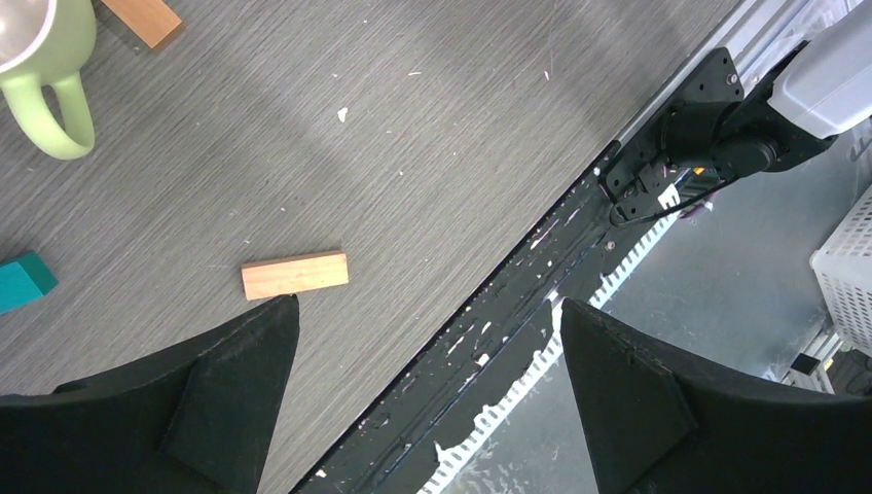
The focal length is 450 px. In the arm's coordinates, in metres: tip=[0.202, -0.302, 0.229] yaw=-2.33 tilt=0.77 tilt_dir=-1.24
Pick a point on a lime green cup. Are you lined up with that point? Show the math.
Lime green cup: pixel (41, 62)
Going straight down, the gripper lands at: (319, 222)
Offset right in the picture ≈ -0.127 m
Offset up in the picture ≈ 0.089 m
Picture right, in the arm's axes = (cos(yaw), sin(yaw)) = (cos(-2.33), sin(-2.33)) = (-0.688, -0.725)
Picture up, in the arm's axes = (-sin(yaw), cos(yaw)) = (0.725, -0.688)
Move = offset right * picture right + offset up * picture up = -0.127 * (-0.688, -0.725) + 0.089 * (0.725, -0.688) = (0.152, 0.031) m
Target = tip + move = (0.202, -0.302) + (0.152, 0.031) = (0.354, -0.271) m
Length of the move = sqrt(0.152^2 + 0.031^2) = 0.155 m
Lined up (within 0.02 m)? 0.155 >= 0.02, so no
